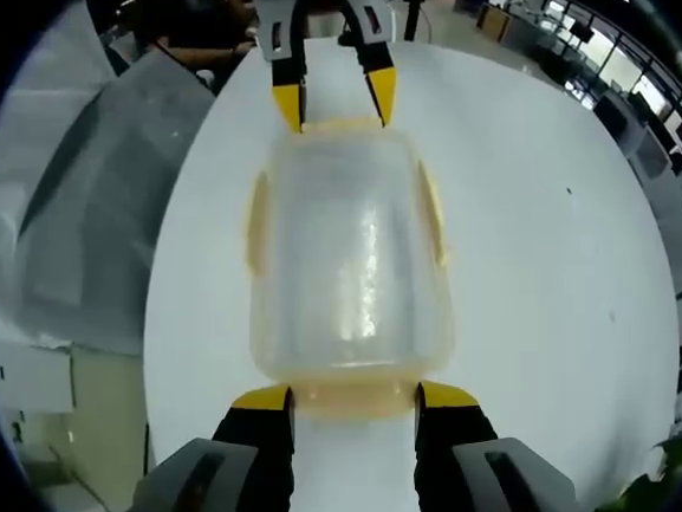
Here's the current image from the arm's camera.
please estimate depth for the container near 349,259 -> 0.234 meters
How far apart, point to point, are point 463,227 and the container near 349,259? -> 0.129 meters
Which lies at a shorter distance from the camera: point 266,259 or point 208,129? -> point 266,259
